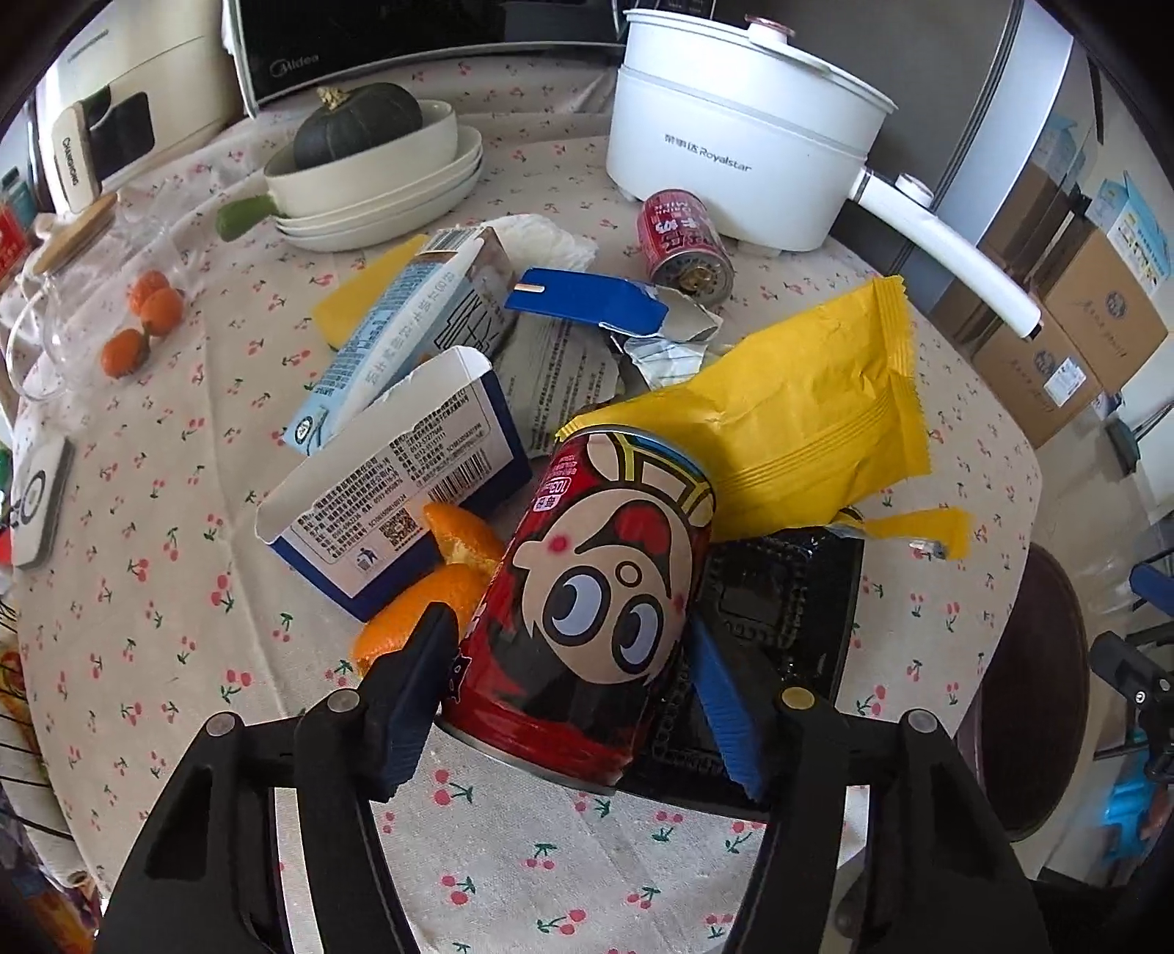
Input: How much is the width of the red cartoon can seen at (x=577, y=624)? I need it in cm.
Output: Best guess: 4.4 cm.
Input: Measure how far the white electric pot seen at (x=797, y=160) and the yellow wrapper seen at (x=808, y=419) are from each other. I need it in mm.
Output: approx 259 mm
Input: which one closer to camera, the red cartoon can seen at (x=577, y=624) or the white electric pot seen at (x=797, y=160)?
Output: The nearer one is the red cartoon can.
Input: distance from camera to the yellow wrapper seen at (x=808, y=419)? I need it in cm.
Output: Maybe 11.2 cm.
